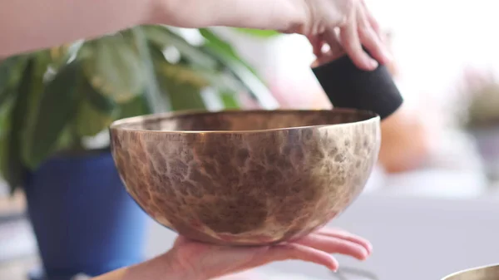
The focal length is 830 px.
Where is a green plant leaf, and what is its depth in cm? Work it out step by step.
Position in the image: (52, 114)
Endpoints: (31, 168), (74, 62)
Size in pixels = √((74 − 31)² + (168 − 62)²) = 114 px
Real size ≈ 13.0 cm
Distance from the camera = focal length × real size ÷ size in pixels = 830 × 13.0 ÷ 114 = 94.6 cm
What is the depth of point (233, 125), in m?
0.823
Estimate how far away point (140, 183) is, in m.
0.678
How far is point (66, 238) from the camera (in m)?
0.957
